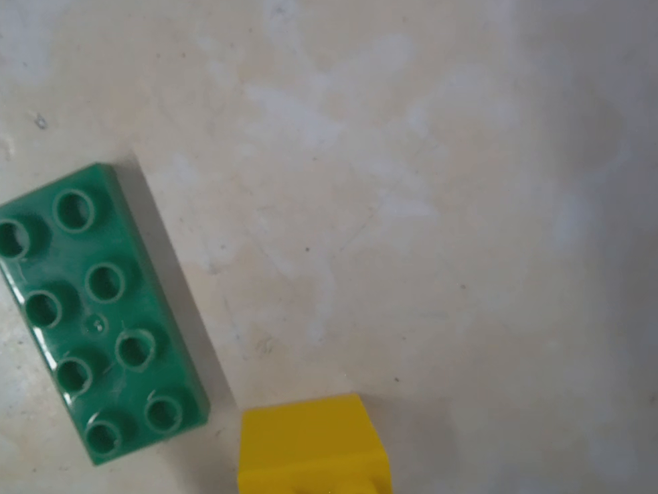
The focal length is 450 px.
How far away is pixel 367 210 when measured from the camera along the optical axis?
114mm

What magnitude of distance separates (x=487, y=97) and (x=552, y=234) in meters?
0.035

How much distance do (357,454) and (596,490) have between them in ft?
0.265

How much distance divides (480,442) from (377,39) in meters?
0.100

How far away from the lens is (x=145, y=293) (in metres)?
0.100

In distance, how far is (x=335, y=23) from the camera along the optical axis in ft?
0.349

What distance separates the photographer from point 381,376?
0.121 meters

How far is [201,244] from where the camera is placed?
4.29 inches

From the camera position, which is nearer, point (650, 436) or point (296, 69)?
point (296, 69)

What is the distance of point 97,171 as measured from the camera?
94 millimetres

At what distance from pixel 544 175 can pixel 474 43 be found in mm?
33

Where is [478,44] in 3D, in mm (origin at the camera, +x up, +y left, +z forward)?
(43, -33, 112)

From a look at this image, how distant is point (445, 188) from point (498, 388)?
0.168 ft

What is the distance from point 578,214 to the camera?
12.2cm

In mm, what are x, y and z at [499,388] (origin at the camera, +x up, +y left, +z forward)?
(-35, -43, 126)

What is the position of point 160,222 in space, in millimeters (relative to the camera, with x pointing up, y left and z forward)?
(5, 42, 107)

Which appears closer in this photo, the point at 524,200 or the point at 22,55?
the point at 22,55

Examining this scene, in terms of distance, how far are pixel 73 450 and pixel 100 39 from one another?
9.9 cm

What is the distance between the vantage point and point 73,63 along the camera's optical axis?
98 millimetres

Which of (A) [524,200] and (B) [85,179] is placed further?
(A) [524,200]

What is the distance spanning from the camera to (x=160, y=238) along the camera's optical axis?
10.7 centimetres
